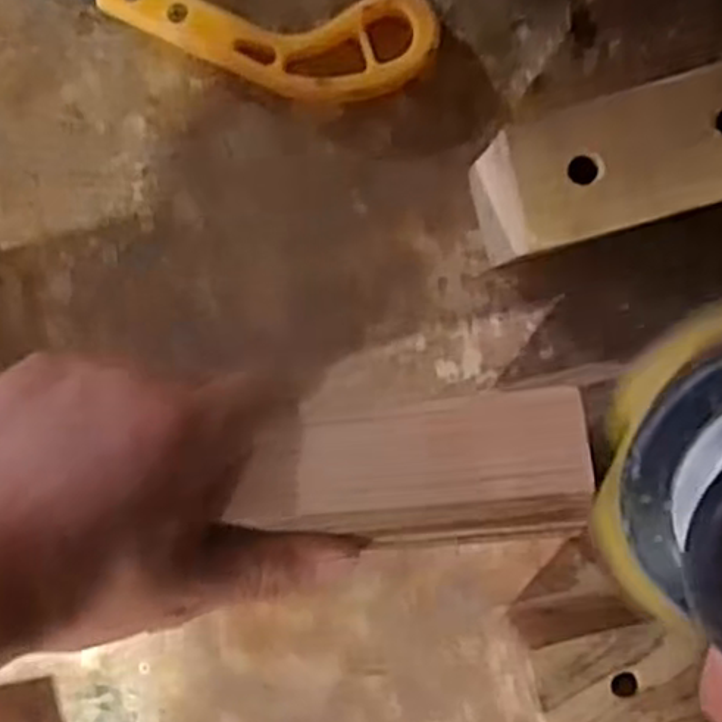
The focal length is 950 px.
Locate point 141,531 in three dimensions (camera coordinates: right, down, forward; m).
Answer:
(-0.065, 0.050, 0.273)

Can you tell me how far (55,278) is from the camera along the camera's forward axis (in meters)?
0.39

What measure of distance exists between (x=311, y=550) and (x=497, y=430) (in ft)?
0.23

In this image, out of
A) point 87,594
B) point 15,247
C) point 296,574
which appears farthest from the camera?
point 15,247

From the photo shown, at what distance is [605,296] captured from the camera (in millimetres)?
405

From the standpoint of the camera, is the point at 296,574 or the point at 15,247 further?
the point at 15,247

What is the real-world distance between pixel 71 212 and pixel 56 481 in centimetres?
16.1

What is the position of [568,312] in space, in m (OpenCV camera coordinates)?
(0.081, -0.018, 0.403)

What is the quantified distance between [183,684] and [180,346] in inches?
5.82

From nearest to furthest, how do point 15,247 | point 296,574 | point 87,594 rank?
point 87,594, point 296,574, point 15,247

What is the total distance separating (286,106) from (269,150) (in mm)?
18

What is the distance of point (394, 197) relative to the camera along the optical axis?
399 mm

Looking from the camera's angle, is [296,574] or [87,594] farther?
[296,574]

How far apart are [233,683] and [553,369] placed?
0.618ft

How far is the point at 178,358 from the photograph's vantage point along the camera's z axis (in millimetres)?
402

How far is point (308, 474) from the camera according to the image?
0.30 meters

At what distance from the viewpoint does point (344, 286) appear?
40.0 centimetres

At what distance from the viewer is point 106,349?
1.296ft

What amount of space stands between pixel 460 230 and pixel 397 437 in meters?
0.12

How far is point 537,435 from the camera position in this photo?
30.5 centimetres

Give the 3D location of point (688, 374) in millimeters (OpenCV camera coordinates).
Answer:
(92, 5, 291)

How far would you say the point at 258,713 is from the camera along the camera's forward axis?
0.40 meters
